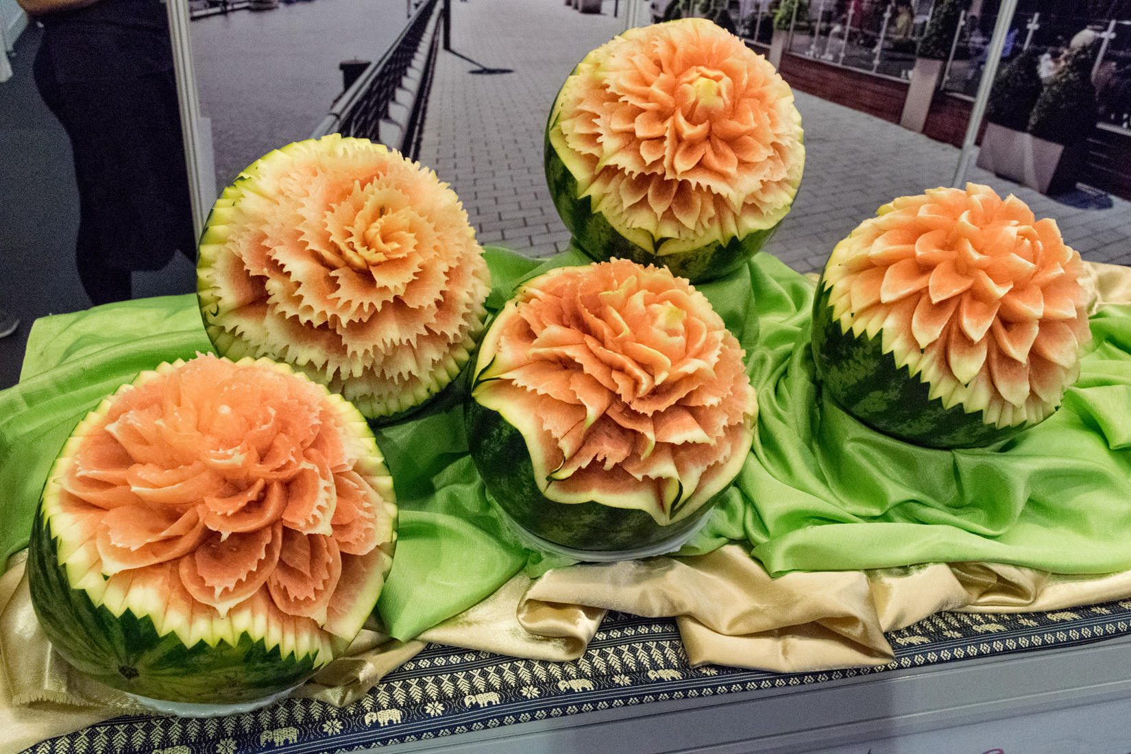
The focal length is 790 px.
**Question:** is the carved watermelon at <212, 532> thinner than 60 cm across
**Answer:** yes

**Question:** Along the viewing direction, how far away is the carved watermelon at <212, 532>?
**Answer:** 52.0 cm

